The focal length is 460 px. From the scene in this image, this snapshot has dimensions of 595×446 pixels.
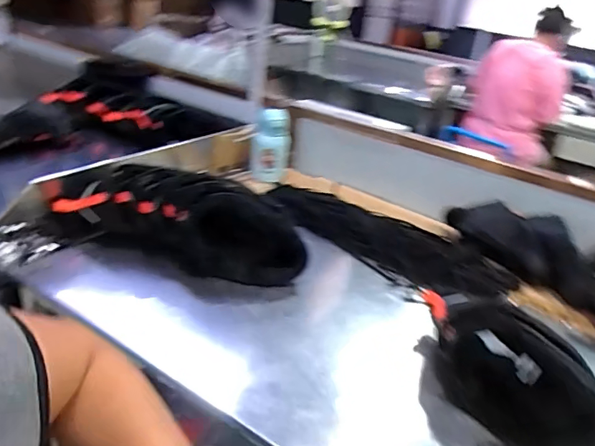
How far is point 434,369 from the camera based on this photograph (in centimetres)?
62.0

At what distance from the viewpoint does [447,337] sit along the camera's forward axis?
56.8 centimetres

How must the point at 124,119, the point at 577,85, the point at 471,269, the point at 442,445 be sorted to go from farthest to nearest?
the point at 577,85 > the point at 124,119 > the point at 471,269 > the point at 442,445

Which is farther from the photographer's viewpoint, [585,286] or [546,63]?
[546,63]

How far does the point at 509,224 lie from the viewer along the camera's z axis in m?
0.831

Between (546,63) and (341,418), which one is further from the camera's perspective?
(546,63)

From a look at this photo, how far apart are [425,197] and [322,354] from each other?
2.390 ft

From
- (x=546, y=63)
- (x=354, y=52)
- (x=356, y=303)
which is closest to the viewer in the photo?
(x=356, y=303)

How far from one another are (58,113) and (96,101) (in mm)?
118

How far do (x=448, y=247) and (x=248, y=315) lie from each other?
0.398 meters

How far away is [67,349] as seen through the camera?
15.67 inches

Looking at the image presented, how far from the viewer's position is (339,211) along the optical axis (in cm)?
92.8

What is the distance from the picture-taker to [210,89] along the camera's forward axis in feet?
4.096

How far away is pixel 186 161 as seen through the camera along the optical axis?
1034 millimetres

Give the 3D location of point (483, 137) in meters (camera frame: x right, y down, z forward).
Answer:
(0.818, -0.377, 1.957)

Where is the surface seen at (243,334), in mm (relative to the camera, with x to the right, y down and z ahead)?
(-74, 157, 651)

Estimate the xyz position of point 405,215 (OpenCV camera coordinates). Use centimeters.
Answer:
(24.4, -1.7, 100.9)

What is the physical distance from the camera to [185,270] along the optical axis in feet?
2.575

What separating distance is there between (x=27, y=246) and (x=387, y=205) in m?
0.700

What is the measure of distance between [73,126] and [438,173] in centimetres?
94.0

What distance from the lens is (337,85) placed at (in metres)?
2.377

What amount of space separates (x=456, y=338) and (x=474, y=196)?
71.4 cm

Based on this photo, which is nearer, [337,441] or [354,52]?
[337,441]
